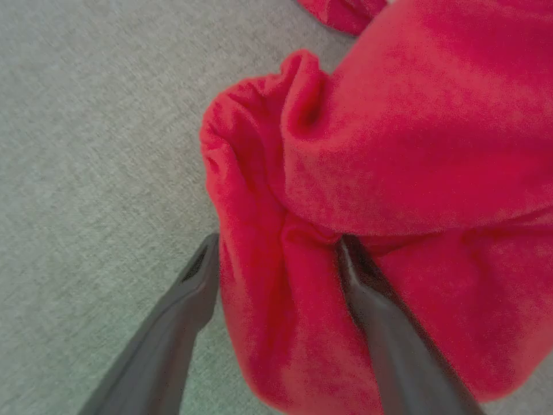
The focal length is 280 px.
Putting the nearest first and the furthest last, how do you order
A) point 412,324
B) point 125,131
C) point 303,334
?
point 412,324, point 303,334, point 125,131

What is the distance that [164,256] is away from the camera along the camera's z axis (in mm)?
104

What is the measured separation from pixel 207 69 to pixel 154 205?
2.45 inches

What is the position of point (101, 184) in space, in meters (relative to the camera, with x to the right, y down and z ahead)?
(-0.067, -0.009, 0.111)

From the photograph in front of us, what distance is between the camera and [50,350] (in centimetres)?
9.8

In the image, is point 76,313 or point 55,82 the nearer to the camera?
point 76,313

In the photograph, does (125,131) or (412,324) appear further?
(125,131)

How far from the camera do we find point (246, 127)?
0.096 metres

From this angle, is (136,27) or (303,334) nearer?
(303,334)

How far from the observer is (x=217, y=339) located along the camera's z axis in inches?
3.91

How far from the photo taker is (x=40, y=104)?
120mm

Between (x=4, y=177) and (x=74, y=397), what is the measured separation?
0.284 ft

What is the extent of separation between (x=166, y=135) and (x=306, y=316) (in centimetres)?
8.7

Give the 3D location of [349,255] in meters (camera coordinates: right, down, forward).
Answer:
(0.023, 0.015, 0.090)

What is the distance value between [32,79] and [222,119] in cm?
9.7

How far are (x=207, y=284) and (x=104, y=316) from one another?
47 mm

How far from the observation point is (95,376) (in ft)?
0.316

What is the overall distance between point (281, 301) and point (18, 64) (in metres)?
0.155

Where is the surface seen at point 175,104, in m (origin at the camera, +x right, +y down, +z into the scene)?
(-0.042, -0.043, 0.118)

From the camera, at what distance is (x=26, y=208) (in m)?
0.109

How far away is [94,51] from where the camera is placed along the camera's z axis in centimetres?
12.6

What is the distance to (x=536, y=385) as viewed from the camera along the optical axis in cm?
10.4

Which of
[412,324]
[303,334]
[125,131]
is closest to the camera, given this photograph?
[412,324]
